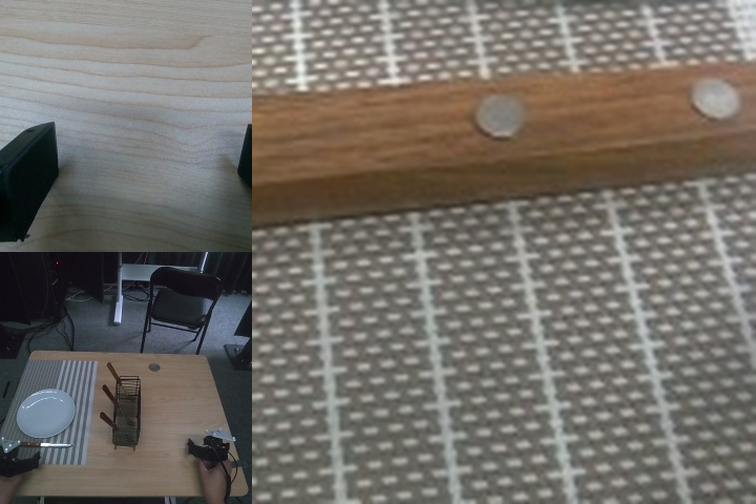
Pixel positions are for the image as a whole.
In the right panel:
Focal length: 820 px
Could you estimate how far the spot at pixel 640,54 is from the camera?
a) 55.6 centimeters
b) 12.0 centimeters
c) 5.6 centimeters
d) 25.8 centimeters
b

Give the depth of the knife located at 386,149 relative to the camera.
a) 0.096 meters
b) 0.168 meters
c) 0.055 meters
a

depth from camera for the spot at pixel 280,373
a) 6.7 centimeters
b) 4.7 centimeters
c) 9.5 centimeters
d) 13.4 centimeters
c

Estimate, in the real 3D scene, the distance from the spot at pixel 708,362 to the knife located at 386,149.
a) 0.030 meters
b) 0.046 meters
b

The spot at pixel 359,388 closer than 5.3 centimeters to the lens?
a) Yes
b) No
b

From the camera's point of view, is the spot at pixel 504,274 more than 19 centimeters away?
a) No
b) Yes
a

